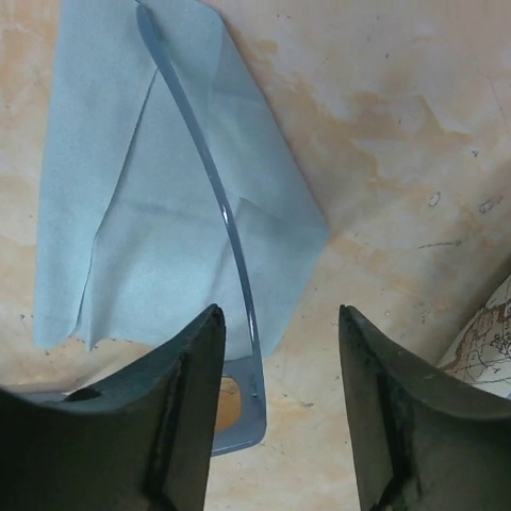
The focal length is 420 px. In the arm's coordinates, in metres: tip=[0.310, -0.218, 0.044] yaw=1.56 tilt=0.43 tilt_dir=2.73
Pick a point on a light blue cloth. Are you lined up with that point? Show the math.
Light blue cloth: pixel (136, 254)
Where the gripper would land: (269, 271)
Error right in the image: about -0.052 m
Error up in the image: about 0.012 m
Image right, in the arm's axes = (cos(yaw), sin(yaw)) = (cos(1.56), sin(1.56)) = (0.011, 1.000)
Image up, in the arm's axes = (-sin(yaw), cos(yaw)) = (-1.000, 0.011)
Move = error right * image right + error up * image up = -0.052 * (0.011, 1.000) + 0.012 * (-1.000, 0.011) = (-0.013, -0.052) m
Goal = tip + move = (0.310, -0.218) + (-0.013, -0.052) = (0.297, -0.270) m
Length of the move = sqrt((-0.013)^2 + (-0.052)^2) = 0.054 m
Lined up (within 0.02 m)? 0.054 >= 0.02, so no
